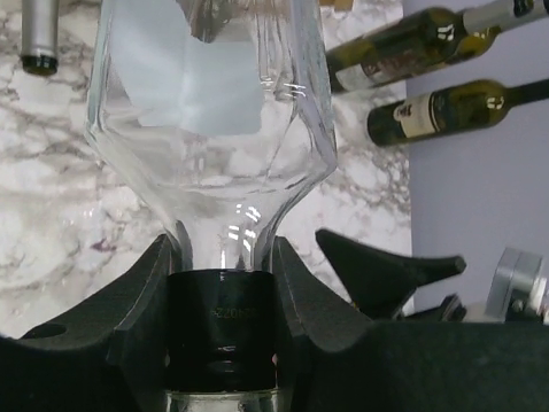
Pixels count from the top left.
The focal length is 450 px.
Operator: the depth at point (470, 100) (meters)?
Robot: 0.658 meters
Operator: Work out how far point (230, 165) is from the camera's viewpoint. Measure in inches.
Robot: 4.9 inches
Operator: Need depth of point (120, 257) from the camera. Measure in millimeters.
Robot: 474 millimeters
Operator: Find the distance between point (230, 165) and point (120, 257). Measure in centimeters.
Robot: 38.7 centimeters
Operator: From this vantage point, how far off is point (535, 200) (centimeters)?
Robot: 74.4 centimeters
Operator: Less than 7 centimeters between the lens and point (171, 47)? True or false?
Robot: false
